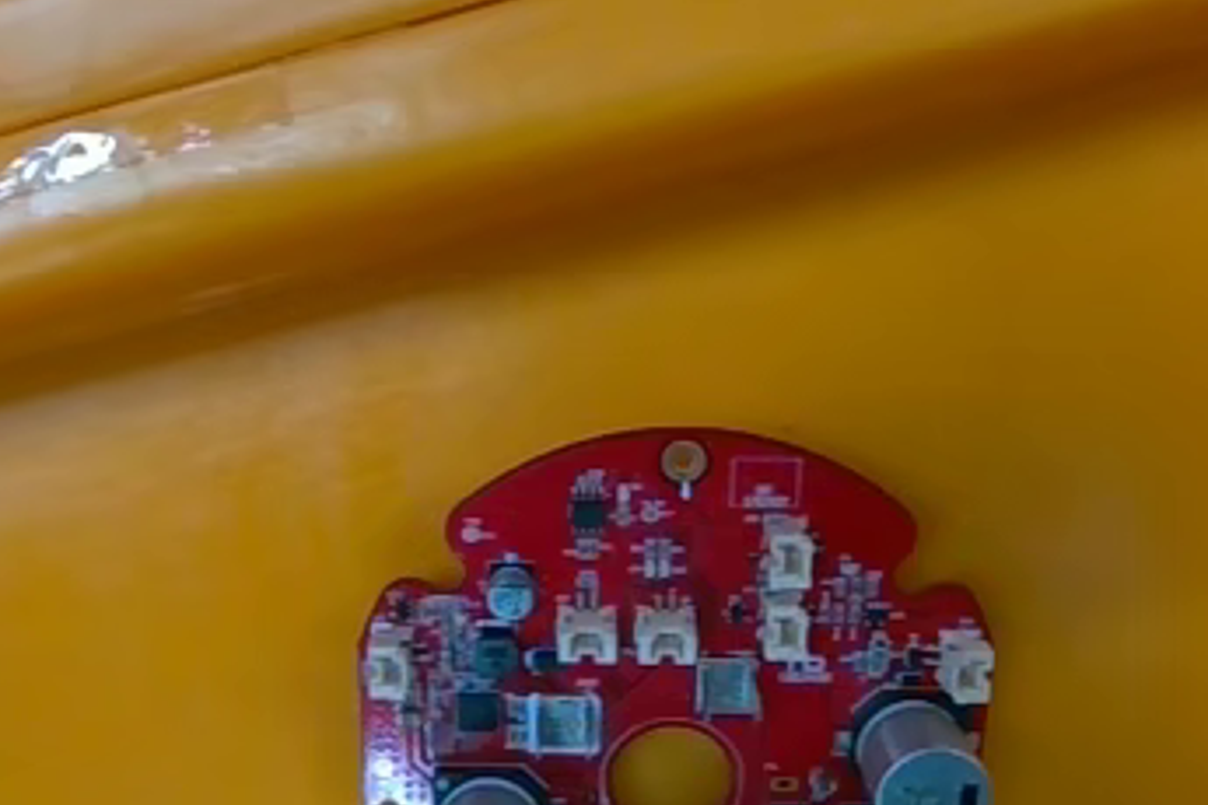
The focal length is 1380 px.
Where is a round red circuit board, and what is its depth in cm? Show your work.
Location: (674, 715)
Edge pixels: (360, 667), (981, 747)
Size in the image = √((981 − 360)² + (747 − 667)²) = 626 px
Physical size ≈ 8.6 cm
Depth = focal length × physical size ÷ size in the image = 1380 × 8.6 ÷ 626 = 19.0 cm
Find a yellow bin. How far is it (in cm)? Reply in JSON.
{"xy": [50, 743], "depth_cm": 21.0}
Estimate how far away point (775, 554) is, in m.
0.184
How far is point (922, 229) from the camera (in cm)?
19.7
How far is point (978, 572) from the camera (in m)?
0.205
